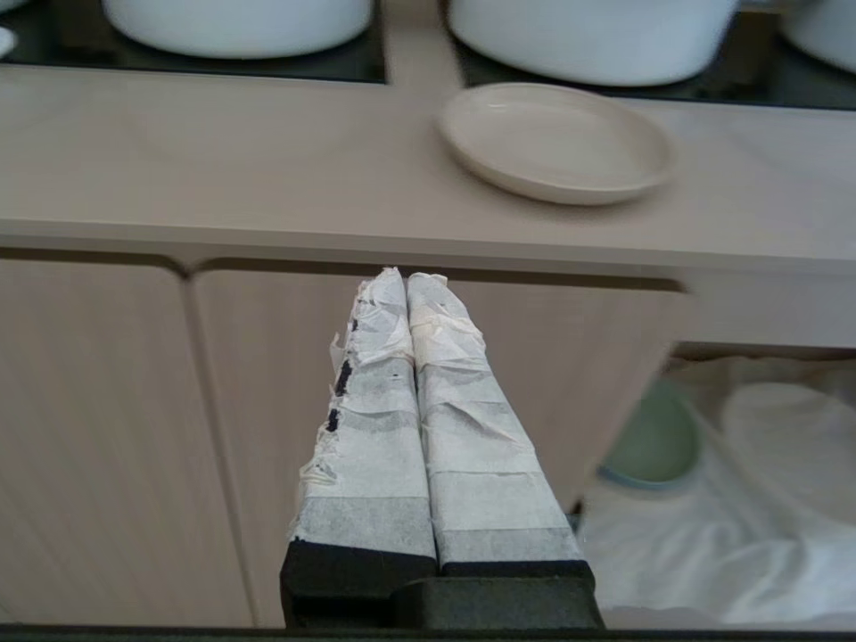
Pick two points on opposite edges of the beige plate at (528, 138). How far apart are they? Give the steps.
Physical size ≈ 19.4 cm
Edges: (440, 122), (672, 165)
Size in the image = sqrt((672 - 440)^2 + (165 - 122)^2) = 236 px
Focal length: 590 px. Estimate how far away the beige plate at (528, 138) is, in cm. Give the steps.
Distance = focal length * physical size / size in the image = 590 * 19.4 / 236 = 48.5 cm
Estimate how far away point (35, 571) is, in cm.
83.1
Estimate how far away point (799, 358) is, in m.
0.943
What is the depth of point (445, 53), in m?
0.687
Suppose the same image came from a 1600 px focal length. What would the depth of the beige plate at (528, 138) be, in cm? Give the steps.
Distance = focal length * physical size / size in the image = 1600 * 19.4 / 236 = 131.5 cm
